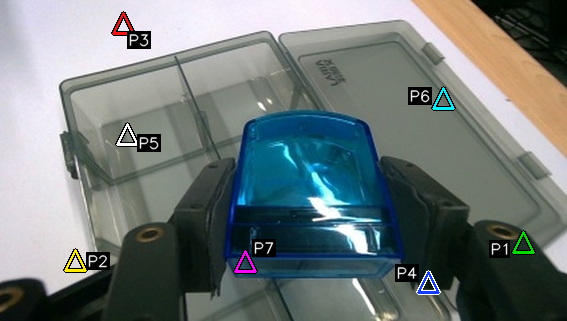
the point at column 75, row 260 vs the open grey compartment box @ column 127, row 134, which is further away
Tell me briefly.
The open grey compartment box @ column 127, row 134 is farther.
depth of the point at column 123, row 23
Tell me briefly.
It's about 241 mm away.
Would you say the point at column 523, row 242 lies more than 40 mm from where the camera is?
Yes
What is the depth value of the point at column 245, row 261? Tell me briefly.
Around 79 mm.
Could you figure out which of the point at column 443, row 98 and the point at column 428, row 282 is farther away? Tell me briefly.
The point at column 443, row 98 is deeper.
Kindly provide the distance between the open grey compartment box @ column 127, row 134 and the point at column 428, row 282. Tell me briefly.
The distance is about 193 mm.
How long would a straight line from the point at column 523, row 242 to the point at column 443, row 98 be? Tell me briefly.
They're about 209 mm apart.
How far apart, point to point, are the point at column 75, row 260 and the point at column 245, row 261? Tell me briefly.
Best guess: 135 mm.
